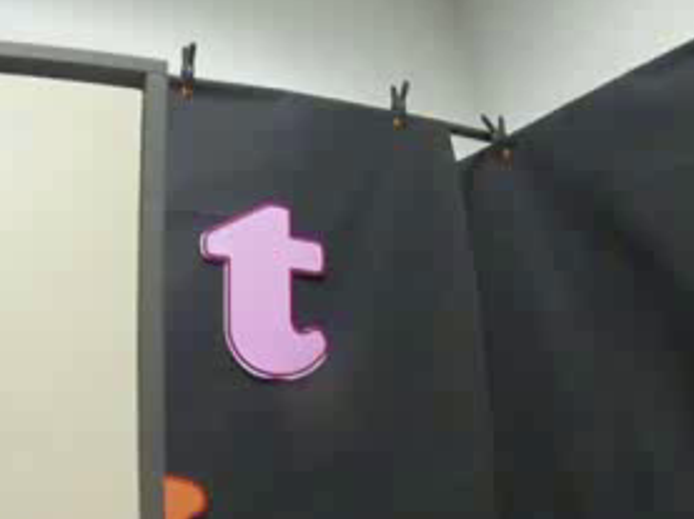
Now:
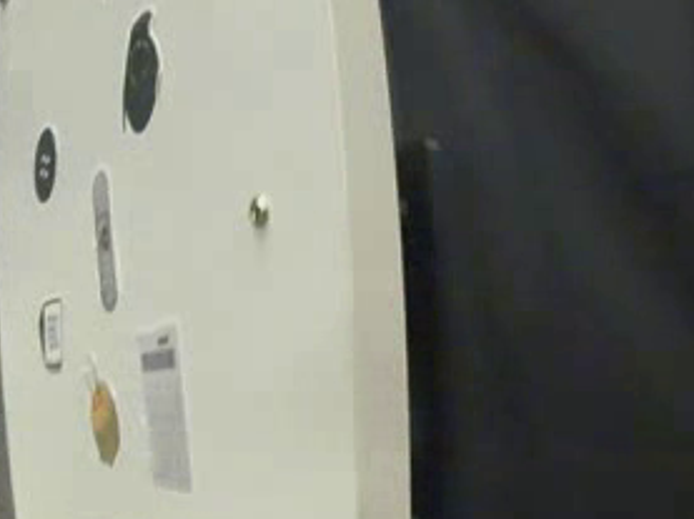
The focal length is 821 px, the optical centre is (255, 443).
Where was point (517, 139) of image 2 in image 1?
[609, 357]
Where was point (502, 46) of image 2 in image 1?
[586, 260]
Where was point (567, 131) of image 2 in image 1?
[657, 349]
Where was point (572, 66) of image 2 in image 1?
[660, 283]
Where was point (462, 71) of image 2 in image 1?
[555, 288]
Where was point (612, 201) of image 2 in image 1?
out of view
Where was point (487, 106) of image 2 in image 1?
[580, 324]
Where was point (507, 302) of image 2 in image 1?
out of view
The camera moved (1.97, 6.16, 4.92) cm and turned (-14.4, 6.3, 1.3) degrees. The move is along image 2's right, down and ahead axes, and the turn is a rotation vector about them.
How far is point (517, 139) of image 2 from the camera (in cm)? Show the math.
In image 1: (609, 357)
Lens distortion: too large to triangulate
Estimated depth: about 108.2 cm
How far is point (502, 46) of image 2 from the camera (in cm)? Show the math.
In image 1: (586, 260)
Lens distortion: too large to triangulate
Estimated depth: about 106.9 cm
